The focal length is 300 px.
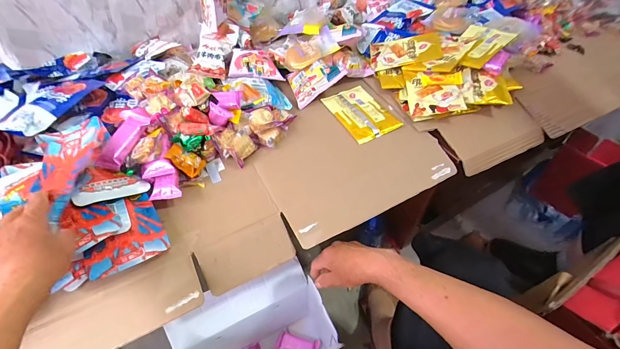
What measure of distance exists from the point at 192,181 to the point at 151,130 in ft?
0.354

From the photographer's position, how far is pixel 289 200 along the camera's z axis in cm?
50.2

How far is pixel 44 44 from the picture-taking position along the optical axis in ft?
2.076

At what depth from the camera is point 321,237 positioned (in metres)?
0.470

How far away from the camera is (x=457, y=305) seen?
1.112 feet

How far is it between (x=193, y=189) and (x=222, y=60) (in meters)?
0.288

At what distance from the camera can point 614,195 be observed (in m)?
0.742

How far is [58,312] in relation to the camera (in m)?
0.382

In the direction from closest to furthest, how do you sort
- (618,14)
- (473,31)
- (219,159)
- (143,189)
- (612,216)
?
(143,189), (219,159), (473,31), (612,216), (618,14)

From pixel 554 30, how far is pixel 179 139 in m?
1.011

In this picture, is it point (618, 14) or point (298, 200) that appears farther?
point (618, 14)

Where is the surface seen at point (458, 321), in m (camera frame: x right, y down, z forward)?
(0.164, 0.162, 0.334)

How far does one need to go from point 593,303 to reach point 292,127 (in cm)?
55.1

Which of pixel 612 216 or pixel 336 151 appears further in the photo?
pixel 612 216

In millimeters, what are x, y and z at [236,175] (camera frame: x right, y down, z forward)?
(-128, 1, 528)

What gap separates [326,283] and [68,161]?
42.1 centimetres

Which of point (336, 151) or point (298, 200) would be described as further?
point (336, 151)

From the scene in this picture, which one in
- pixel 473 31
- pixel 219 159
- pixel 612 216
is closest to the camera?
pixel 219 159

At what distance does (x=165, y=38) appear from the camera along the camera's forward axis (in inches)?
29.14

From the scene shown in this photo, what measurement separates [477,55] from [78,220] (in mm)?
758

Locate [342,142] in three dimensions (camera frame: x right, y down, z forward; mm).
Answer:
(61, -61, 577)

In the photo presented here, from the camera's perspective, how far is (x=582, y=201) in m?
0.837

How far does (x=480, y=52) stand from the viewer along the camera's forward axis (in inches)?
24.89
